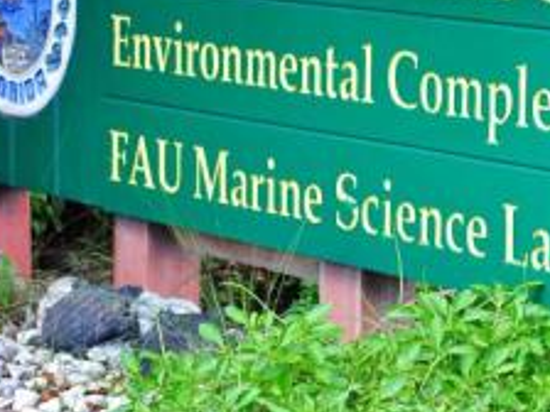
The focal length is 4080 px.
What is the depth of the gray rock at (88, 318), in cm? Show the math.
Edges: (40, 325), (137, 325)
Physical size ≈ 28.7 cm
Size in pixels = 137 − 40 = 97 px
Depth = focal length × physical size / size in pixels = 4080 × 28.7 / 97 = 1207.2 cm
